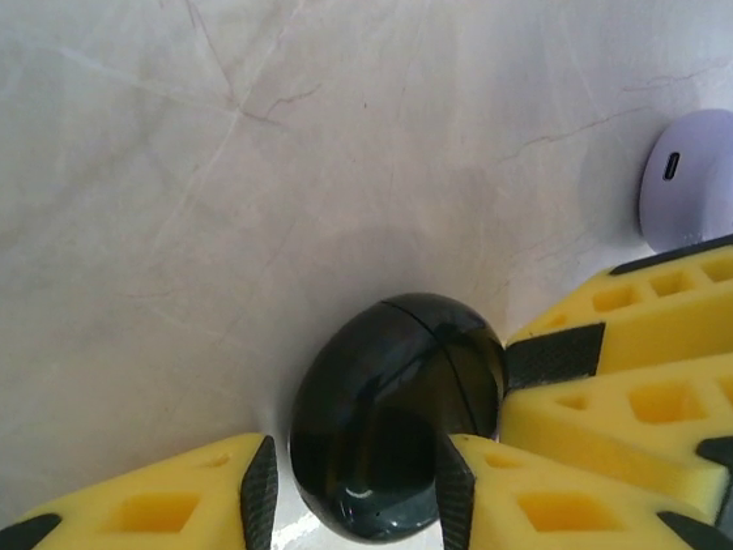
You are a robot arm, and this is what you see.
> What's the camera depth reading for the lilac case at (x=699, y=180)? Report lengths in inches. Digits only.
6
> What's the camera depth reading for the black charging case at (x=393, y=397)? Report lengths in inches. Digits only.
3
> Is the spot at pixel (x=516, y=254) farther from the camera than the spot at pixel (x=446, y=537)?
yes
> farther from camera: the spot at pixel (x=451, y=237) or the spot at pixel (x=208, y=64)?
spot at pixel (x=451, y=237)
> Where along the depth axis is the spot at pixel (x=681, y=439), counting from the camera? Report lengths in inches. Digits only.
3
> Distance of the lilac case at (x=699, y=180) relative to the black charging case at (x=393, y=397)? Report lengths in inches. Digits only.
5
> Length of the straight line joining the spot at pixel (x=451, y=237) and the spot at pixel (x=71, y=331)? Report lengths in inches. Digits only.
3
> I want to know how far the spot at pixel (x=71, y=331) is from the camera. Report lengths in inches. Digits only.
3
